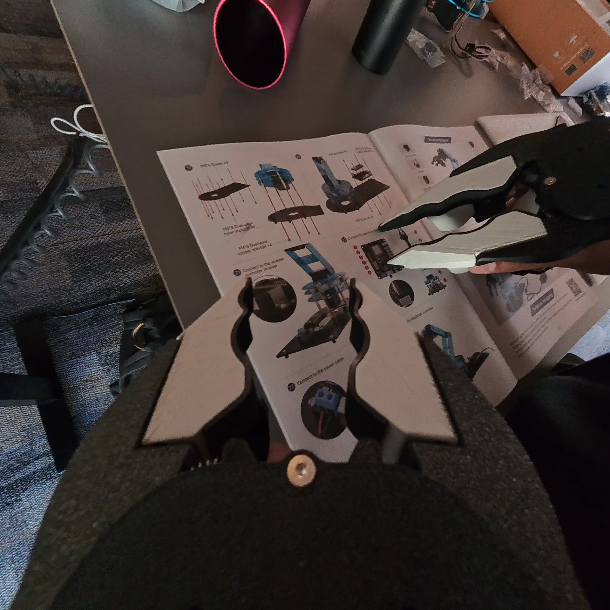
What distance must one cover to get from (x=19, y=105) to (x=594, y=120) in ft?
6.714

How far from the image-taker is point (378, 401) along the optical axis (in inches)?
2.75

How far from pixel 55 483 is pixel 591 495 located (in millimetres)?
1342

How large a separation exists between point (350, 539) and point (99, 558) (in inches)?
1.59

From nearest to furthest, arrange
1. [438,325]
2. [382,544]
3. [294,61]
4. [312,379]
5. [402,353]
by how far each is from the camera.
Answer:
[382,544], [402,353], [312,379], [438,325], [294,61]

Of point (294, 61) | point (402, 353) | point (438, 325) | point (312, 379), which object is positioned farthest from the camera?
point (294, 61)

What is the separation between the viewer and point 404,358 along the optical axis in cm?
8.3

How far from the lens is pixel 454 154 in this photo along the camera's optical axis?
0.321 meters

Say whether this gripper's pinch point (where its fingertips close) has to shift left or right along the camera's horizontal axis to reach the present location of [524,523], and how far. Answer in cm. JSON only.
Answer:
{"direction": "right", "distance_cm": 4.1}

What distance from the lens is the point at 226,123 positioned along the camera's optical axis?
21.6 cm

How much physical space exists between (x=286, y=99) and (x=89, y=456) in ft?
1.003

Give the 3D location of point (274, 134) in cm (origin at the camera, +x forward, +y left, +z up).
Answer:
(23.1, 2.8, 15.3)

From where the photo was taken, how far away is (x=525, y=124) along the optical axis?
0.423 m

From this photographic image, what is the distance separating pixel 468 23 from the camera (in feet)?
1.636

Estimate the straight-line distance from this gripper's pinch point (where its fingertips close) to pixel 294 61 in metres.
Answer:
0.276

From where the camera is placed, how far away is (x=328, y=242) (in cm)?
21.2

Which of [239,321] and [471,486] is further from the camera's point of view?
[239,321]

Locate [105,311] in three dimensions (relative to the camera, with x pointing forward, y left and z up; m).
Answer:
(1.073, 0.838, -0.029)

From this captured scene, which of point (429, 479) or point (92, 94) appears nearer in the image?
point (429, 479)

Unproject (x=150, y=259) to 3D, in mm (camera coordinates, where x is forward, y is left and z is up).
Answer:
(1188, 716, 213)

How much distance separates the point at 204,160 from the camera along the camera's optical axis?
0.646ft

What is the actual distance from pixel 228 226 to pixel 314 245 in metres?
0.067

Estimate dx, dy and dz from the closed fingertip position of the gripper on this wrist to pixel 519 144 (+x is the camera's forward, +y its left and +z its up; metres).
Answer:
(0.034, -0.157, 0.102)

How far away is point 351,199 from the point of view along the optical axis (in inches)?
9.31

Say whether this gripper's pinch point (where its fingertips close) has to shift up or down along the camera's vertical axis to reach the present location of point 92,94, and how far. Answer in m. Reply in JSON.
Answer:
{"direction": "up", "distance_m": 0.137}

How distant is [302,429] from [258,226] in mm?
146
